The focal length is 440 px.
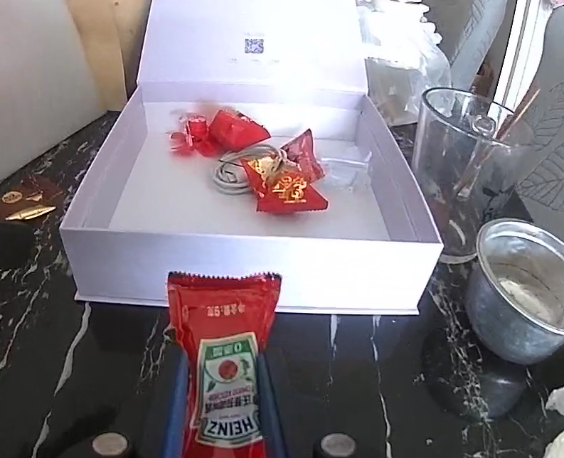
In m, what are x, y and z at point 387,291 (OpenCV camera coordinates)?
(0.066, 0.038, 0.264)

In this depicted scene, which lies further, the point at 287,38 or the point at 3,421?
the point at 287,38

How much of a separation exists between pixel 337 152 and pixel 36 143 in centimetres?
29.9

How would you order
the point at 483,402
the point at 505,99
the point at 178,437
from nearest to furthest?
the point at 178,437
the point at 483,402
the point at 505,99

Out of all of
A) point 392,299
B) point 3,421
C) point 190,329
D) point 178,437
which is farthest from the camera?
point 392,299

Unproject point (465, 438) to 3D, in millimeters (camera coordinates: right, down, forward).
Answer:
(107, 114, 210)

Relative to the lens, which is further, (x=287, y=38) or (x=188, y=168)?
(x=287, y=38)

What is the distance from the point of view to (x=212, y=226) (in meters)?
0.323

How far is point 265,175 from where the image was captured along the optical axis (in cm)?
34.2

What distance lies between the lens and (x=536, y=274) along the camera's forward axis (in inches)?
11.18

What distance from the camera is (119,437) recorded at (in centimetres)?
7.2

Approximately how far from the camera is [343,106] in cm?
41.8

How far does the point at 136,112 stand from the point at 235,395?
33.0cm

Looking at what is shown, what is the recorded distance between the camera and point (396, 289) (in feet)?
0.864

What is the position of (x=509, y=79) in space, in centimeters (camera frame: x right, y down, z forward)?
(114.1, -73.1, 185.9)

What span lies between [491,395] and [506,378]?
0.060 feet

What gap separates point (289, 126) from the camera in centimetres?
43.0

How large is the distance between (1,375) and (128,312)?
0.090 m

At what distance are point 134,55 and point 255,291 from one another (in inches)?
16.32

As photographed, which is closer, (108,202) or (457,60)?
(108,202)

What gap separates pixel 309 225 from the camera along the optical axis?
333 mm

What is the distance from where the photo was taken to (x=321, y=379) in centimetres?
23.5

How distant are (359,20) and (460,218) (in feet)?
0.894
